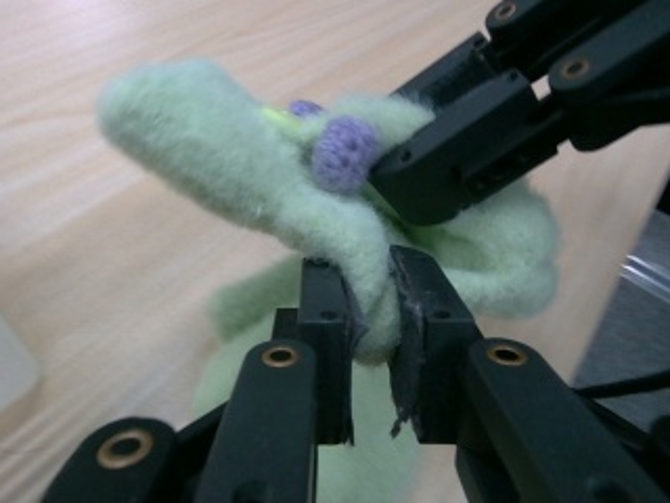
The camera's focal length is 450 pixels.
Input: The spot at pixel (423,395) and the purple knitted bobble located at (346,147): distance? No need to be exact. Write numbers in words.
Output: two inches
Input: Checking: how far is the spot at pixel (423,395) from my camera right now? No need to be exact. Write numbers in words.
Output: three inches
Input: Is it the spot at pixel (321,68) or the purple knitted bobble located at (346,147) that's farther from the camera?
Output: the spot at pixel (321,68)
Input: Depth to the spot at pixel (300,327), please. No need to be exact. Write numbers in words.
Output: three inches
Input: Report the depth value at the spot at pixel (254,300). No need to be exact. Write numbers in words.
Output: seven inches
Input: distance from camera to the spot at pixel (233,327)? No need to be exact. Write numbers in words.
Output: six inches
